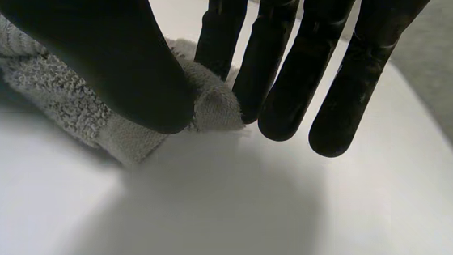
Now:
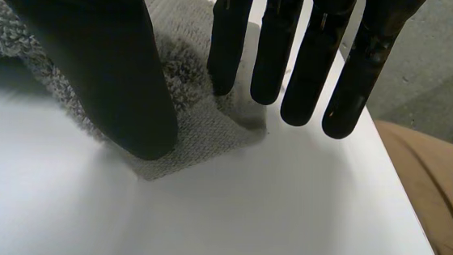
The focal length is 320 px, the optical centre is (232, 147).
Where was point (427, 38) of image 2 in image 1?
out of view
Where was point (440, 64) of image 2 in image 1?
out of view
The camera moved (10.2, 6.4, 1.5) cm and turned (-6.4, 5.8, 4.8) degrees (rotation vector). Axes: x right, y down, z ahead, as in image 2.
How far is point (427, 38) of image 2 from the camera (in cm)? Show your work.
In image 1: out of view, so can't triangulate
Estimated depth ≈ 66.7 cm
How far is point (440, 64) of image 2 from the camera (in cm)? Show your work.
In image 1: out of view, so can't triangulate
Estimated depth ≈ 70.1 cm
